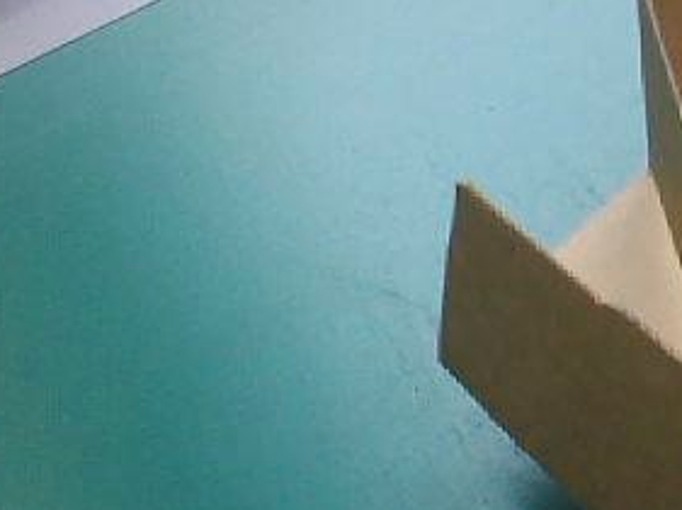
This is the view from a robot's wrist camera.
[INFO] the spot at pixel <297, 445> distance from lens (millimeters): 480
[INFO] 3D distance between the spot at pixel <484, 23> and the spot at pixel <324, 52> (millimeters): 81
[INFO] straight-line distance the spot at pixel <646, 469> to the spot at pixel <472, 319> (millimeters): 75
